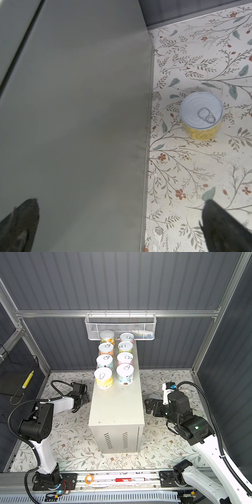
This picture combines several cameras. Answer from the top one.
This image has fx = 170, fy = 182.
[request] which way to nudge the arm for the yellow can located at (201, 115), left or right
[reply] Pretty sure it's right.
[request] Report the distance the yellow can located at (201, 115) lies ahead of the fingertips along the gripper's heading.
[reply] Still 21 cm.
